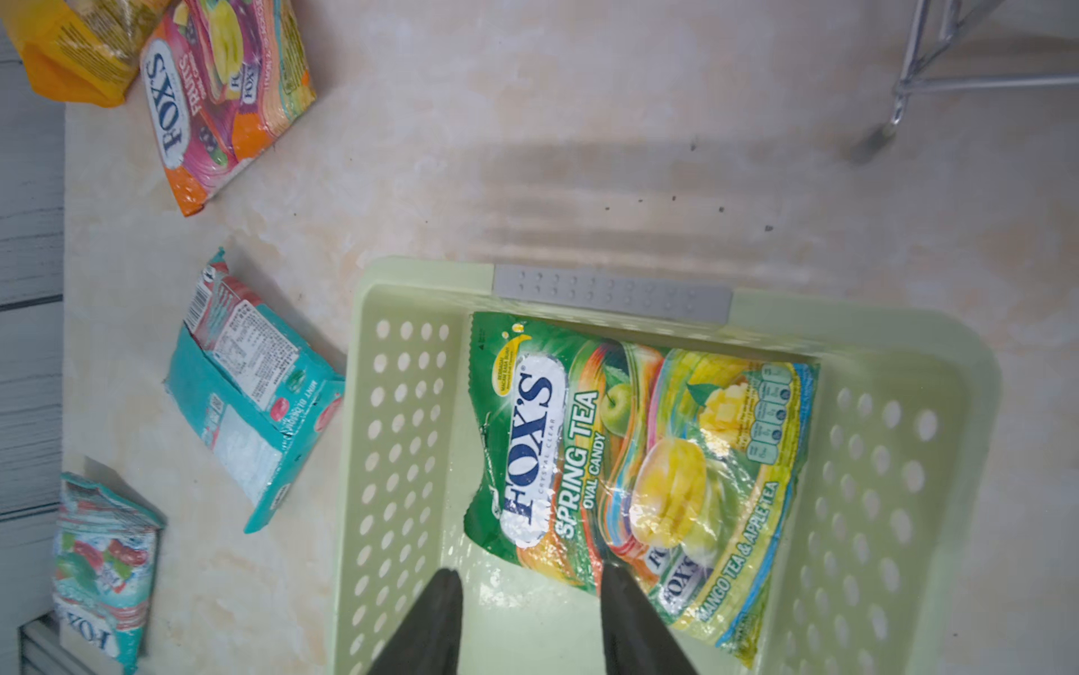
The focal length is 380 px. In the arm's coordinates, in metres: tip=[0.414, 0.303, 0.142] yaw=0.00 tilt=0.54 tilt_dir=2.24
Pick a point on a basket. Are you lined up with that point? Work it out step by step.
Basket: pixel (905, 409)
Going straight down, the gripper lands at: (604, 460)
Error right in the picture ≈ 0.101 m
Error up in the picture ≈ 0.036 m
Picture right, in the arm's axes = (cos(yaw), sin(yaw)) = (cos(0.00), sin(0.00)) = (1.000, 0.000)
Picture up, in the arm's axes = (-sin(yaw), cos(yaw)) = (0.000, 1.000)
Move = error right × picture right + error up × picture up = 0.101 × (1.000, 0.000) + 0.036 × (0.000, 1.000) = (0.101, 0.036) m
Target = tip + move = (0.414, 0.303) + (0.101, 0.036) = (0.515, 0.339) m
Distance to move = √(0.101² + 0.036²) = 0.107 m
Lined up (within 0.02 m)? 0.107 ≥ 0.02, so no
